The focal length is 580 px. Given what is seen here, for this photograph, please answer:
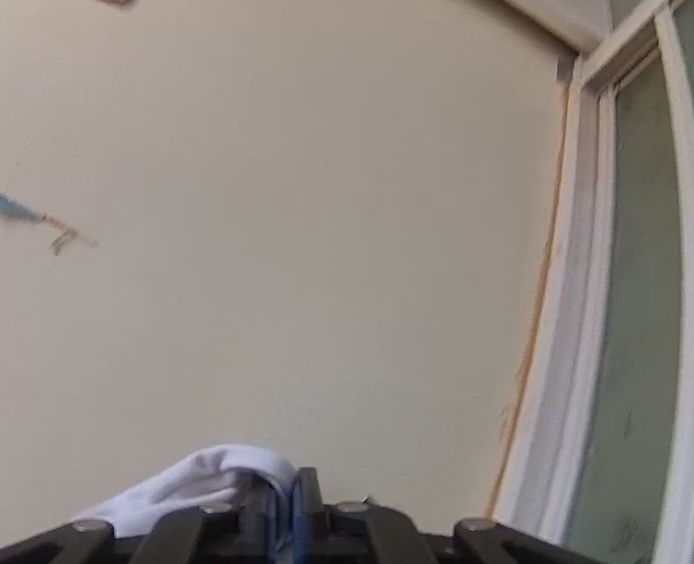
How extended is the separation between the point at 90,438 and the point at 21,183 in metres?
0.282

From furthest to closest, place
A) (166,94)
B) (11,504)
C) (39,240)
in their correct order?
(166,94)
(39,240)
(11,504)

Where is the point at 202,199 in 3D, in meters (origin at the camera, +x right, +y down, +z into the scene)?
(-0.148, -0.087, 0.585)

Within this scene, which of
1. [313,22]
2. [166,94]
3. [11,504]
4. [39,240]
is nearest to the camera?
[11,504]

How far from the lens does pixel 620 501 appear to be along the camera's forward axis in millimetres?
457

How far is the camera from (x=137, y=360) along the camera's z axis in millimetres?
510

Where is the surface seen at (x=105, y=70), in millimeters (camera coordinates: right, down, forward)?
(-277, -258, 611)

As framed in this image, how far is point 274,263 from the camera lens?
58.1 centimetres

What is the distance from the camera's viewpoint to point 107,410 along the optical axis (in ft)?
1.592

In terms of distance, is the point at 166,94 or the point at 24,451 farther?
the point at 166,94

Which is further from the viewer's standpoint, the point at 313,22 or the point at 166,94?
the point at 313,22

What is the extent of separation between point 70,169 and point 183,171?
12.2 centimetres

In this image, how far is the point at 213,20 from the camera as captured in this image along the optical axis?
0.678m

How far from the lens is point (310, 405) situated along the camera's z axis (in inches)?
21.26

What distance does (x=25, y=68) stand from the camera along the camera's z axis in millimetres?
586

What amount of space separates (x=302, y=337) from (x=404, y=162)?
0.816 ft

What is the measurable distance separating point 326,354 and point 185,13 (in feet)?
1.552

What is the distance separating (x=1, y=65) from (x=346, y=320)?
51.7 cm

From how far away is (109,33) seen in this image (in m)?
0.633

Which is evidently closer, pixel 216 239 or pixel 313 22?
pixel 216 239

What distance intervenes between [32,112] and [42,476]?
0.401m

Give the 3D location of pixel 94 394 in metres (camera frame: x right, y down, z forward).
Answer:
(-0.231, 0.101, 0.486)

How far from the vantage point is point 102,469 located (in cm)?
46.4
